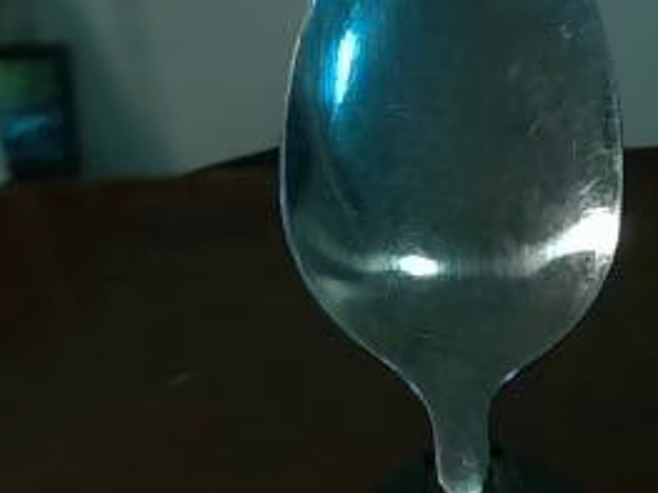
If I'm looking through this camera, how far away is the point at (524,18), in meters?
Approximately 0.12 m.
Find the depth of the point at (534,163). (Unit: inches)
Approximately 5 in.
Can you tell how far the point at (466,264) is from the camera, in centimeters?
Approximately 12 cm.
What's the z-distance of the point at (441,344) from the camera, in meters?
Approximately 0.11 m.
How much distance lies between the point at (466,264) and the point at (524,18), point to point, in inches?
Approximately 1 in.
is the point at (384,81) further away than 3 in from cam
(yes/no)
Yes.
